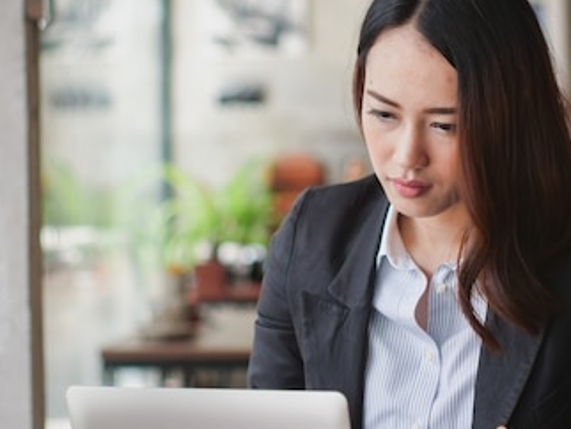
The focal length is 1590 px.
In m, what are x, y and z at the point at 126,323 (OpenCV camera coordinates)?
(-0.70, 0.48, 7.00)

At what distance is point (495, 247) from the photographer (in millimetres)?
2273

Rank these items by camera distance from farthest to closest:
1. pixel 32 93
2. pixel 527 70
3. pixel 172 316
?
pixel 172 316, pixel 32 93, pixel 527 70

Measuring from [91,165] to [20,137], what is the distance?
3013 mm

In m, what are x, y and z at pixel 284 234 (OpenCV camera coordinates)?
(0.00, 0.03, 2.52)

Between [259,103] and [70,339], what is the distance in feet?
7.73

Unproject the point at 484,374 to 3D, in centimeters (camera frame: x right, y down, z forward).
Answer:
(29, 23, 227)

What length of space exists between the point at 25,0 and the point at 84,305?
9.68ft

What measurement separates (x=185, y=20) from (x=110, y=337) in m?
1.97

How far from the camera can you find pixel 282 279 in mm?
2479

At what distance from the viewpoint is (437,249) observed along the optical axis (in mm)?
2407

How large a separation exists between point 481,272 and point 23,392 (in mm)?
1242

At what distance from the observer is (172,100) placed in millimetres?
7831

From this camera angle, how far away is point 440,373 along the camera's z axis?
7.60 feet

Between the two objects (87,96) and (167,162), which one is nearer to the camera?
(87,96)

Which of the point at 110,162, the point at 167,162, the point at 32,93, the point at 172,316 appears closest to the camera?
the point at 32,93

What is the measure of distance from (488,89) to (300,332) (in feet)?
1.61

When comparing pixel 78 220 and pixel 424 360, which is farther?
pixel 78 220

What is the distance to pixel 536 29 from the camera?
2275mm

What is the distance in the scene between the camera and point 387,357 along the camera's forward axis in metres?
2.36

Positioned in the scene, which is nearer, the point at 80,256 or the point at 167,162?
the point at 80,256

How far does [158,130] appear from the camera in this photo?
772cm

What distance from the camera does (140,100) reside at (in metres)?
7.25
